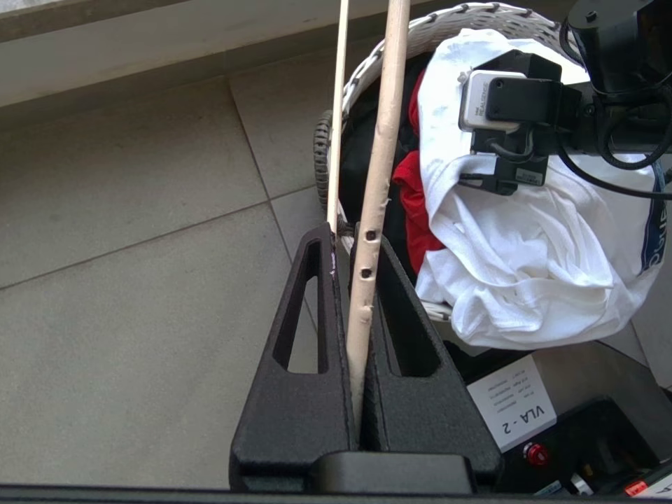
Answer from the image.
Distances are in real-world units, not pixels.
Q1. What's the as-the-crow-flies distance from the point at x=27, y=282 to the point at x=52, y=453? Reply in plain English.
A1. It's about 27.0 centimetres.

Q2. If you measured from the camera, would the point at x=635, y=339 or the point at x=219, y=150 be closer? Reply in plain English.
A2. That would be the point at x=219, y=150.

Q3. Estimate the distance from the camera to the point at x=592, y=171. Reply in plain English.
A3. The camera is 43.2 centimetres from the point at x=592, y=171.

Q4. Determine whether the point at x=489, y=389 is positioned farther from the camera than the point at x=52, y=453. Return a boolean.
A4. False

Q5. How far away does the point at x=27, y=282 sit from the point where this was shot? Reply in plain English.
A5. Approximately 68.0 centimetres.

